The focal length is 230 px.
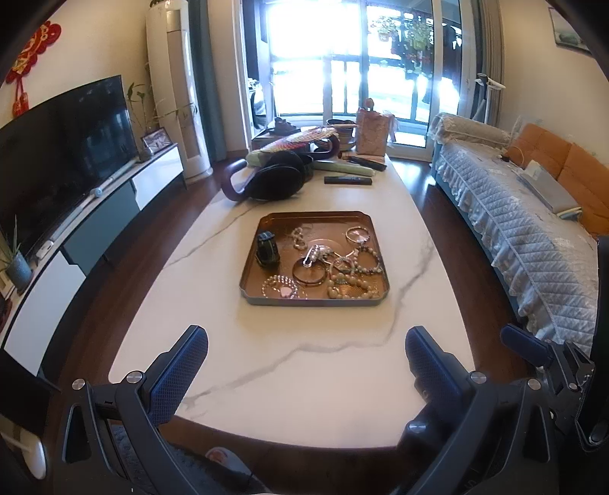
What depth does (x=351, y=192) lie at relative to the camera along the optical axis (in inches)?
25.30

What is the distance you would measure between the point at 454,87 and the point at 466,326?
2.348 meters

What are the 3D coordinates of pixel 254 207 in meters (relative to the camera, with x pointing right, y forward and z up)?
(-0.135, 0.601, 0.133)

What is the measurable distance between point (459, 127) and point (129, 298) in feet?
7.409

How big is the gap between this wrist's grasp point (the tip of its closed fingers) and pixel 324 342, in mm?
211

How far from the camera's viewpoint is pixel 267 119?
2823 millimetres

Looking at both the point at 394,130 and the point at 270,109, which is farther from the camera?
the point at 270,109

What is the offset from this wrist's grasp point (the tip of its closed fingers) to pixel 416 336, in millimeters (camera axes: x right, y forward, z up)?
(51, -36, -1)

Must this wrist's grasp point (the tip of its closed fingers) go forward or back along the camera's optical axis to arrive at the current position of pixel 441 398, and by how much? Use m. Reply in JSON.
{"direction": "back", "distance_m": 0.063}

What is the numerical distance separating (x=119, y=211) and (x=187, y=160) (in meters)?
0.833

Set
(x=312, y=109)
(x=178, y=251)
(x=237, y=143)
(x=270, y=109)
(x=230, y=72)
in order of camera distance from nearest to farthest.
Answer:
(x=178, y=251) → (x=230, y=72) → (x=237, y=143) → (x=270, y=109) → (x=312, y=109)

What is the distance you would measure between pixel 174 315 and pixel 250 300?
0.478 ft

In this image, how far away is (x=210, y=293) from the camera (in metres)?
0.394

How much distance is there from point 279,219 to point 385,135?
0.626 metres

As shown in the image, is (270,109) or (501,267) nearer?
(501,267)

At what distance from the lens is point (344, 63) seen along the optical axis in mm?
2159

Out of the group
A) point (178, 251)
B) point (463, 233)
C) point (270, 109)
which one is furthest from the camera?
point (270, 109)

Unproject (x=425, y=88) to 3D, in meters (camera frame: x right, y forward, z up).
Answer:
(1.242, 1.711, 1.761)

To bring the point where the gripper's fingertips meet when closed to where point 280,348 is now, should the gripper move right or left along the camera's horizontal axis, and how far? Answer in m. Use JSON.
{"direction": "left", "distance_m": 0.036}

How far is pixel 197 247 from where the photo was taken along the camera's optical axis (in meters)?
0.491

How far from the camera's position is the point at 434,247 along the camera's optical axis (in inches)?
18.18

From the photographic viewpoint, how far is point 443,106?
66.79 inches

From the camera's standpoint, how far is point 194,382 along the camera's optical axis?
0.894 ft

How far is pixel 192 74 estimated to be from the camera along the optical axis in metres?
1.295

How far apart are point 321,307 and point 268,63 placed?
355.5cm

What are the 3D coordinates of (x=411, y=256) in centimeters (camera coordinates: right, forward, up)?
(21.6, 44.3, 0.3)

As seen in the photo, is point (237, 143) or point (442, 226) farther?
point (237, 143)
